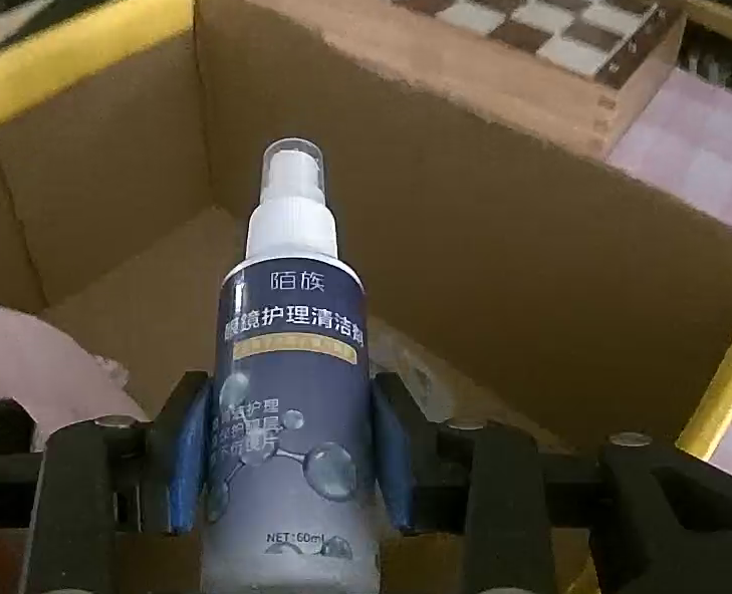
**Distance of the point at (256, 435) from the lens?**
Approx. 119 millimeters.

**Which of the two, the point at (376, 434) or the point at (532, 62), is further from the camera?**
The point at (532, 62).

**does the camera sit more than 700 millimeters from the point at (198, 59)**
No.

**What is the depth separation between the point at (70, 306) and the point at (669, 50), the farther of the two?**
Approx. 118 millimeters.

